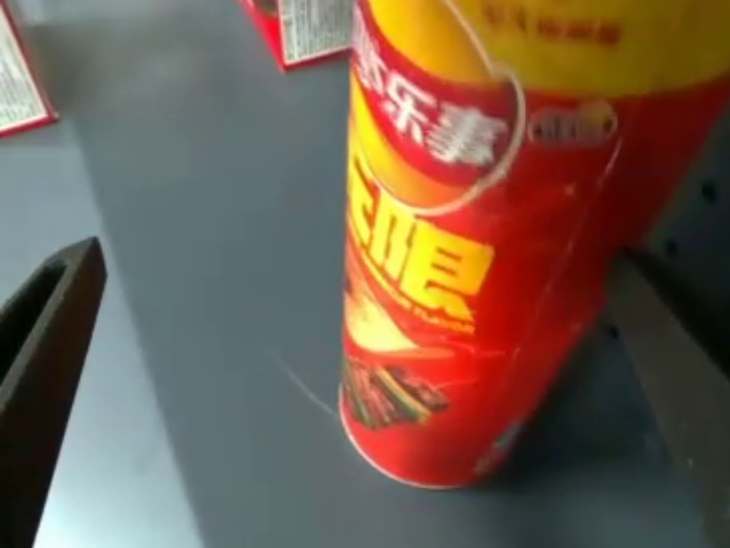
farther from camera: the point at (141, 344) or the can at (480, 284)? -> Probably the point at (141, 344).
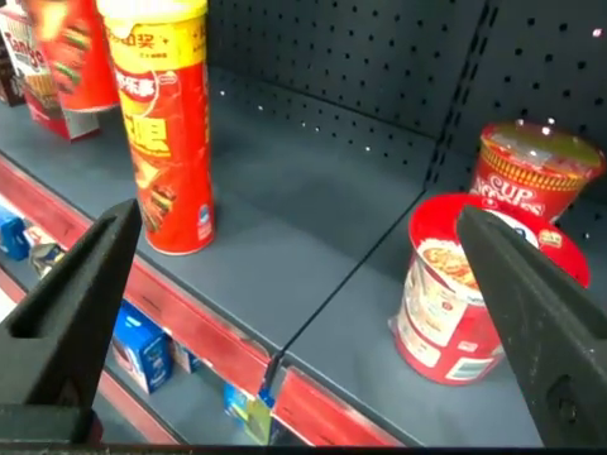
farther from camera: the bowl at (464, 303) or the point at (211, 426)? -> Probably the point at (211, 426).
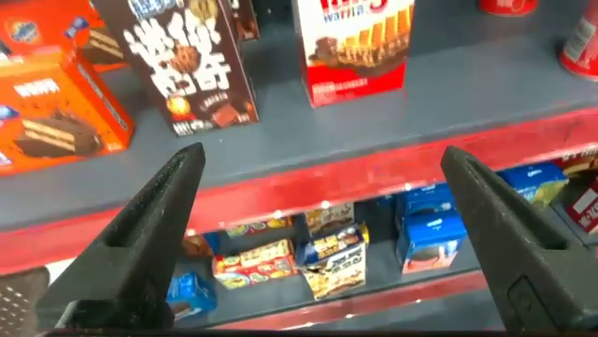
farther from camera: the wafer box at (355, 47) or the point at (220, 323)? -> Probably the point at (220, 323).
